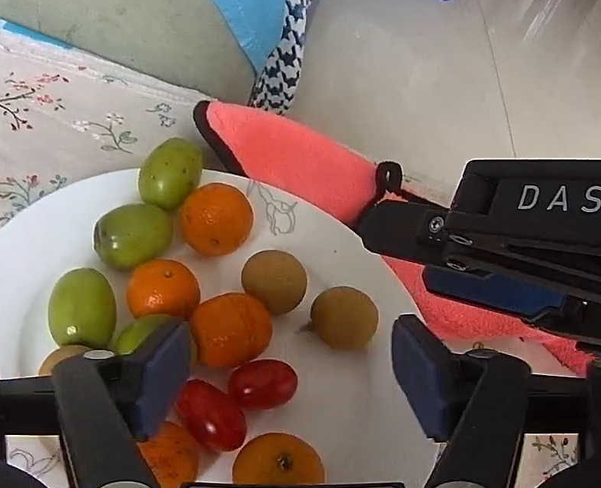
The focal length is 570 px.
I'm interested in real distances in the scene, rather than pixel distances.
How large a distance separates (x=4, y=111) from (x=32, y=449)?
204 millimetres

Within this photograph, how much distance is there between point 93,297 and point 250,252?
0.09m

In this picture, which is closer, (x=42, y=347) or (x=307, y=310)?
(x=42, y=347)

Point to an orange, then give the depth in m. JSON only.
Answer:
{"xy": [279, 459], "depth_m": 0.184}

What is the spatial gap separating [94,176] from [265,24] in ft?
0.48

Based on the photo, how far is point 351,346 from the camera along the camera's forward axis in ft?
0.80

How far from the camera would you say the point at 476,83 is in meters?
1.28

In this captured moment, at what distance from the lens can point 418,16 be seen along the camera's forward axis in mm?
1439

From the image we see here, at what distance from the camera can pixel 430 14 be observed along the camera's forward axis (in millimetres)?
1475

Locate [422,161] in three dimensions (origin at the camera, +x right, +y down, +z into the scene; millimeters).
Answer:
(214, -142, 987)

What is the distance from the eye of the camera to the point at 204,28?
0.34 metres

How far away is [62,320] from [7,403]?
0.12 meters

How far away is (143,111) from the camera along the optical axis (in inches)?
13.17

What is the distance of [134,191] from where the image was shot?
0.27 metres

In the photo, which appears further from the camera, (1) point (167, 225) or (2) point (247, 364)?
(1) point (167, 225)

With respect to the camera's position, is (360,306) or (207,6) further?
(207,6)

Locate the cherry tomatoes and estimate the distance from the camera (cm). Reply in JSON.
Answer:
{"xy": [261, 383], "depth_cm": 21.3}

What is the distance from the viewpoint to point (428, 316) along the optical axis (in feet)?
0.90

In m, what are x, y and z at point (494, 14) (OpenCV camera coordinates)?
(0.628, -0.724, 1.664)
